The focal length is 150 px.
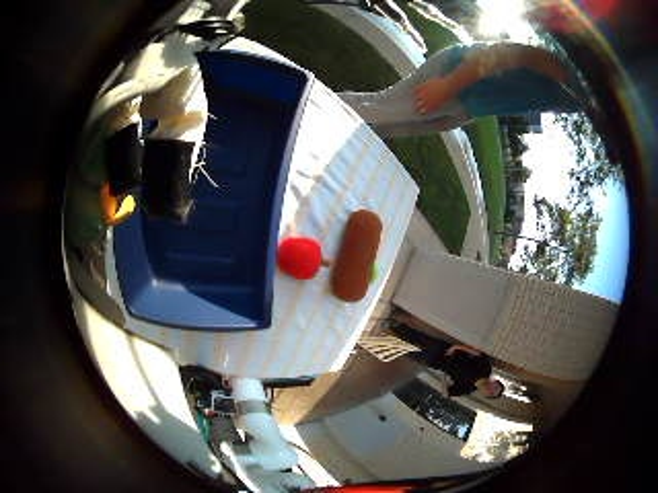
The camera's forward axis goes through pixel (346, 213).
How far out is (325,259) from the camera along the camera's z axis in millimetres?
290

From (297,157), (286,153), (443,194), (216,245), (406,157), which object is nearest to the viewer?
(286,153)

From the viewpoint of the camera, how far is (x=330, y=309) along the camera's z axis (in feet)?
1.215

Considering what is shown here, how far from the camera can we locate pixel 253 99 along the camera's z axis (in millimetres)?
198

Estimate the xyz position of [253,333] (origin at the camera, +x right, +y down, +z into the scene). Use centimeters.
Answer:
(-19.5, 23.2, 26.5)

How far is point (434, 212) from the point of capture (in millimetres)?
2100

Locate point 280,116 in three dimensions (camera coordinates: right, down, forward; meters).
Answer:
(-0.118, -0.211, 0.237)

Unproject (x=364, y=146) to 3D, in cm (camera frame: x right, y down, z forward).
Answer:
(5.5, -20.6, 36.3)

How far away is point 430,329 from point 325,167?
79.20 inches

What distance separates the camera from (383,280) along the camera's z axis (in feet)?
1.556

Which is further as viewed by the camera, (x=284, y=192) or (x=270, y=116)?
(x=270, y=116)

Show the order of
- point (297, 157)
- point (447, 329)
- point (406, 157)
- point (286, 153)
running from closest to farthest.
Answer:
point (286, 153) < point (297, 157) < point (447, 329) < point (406, 157)

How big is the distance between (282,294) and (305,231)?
143mm

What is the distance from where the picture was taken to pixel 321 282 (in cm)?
34.7

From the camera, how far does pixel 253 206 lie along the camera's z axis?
0.242 meters

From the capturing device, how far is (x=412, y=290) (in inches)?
66.43

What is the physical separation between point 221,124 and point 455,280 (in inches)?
77.68

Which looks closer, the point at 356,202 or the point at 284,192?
the point at 284,192

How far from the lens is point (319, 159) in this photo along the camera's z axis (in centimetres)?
30.4

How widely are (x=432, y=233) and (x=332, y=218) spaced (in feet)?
7.450

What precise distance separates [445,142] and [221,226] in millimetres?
2923

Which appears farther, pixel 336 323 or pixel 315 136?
pixel 336 323

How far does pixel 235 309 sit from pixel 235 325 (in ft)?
0.121
